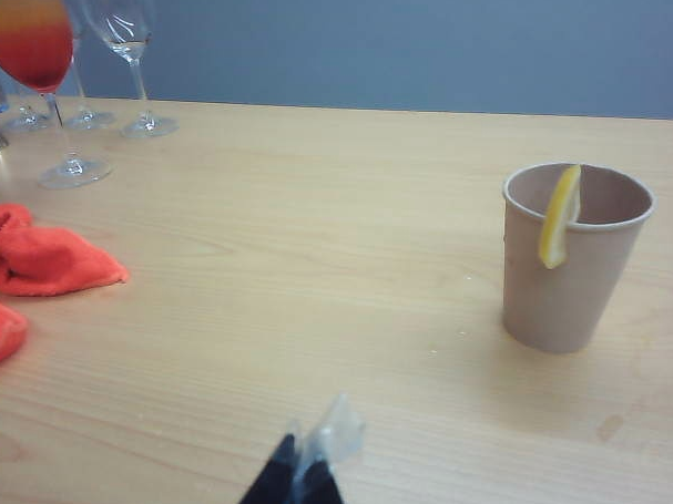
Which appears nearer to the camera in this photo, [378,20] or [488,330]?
[488,330]

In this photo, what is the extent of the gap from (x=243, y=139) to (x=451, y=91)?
0.278 metres

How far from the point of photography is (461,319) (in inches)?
12.68

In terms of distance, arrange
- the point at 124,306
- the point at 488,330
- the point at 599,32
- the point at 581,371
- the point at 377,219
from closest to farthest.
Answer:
the point at 581,371 → the point at 488,330 → the point at 124,306 → the point at 377,219 → the point at 599,32

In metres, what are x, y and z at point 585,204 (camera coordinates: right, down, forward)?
(0.146, -0.028, 0.293)

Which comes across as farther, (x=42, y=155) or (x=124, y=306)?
(x=42, y=155)

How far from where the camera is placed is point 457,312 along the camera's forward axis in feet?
1.075

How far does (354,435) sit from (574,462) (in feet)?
0.342

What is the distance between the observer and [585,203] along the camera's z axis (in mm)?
293

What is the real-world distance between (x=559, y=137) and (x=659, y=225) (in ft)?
0.671

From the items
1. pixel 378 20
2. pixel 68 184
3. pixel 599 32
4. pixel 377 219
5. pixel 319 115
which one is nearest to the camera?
pixel 377 219

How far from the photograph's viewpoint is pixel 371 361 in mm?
295

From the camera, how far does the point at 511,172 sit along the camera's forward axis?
0.507 metres

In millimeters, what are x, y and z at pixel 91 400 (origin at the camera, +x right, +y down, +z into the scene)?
(-136, 82, 284)

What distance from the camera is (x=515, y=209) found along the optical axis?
0.257 meters

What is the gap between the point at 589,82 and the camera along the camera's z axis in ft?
2.001

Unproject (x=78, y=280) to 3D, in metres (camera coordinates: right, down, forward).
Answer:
(-0.185, 0.021, 0.367)

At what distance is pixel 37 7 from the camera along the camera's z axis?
0.451m

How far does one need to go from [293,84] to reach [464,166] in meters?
0.314

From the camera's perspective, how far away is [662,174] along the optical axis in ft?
1.587

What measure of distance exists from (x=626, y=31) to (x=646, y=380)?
470 millimetres

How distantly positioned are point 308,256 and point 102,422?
183mm

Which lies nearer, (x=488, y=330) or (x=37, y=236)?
(x=488, y=330)
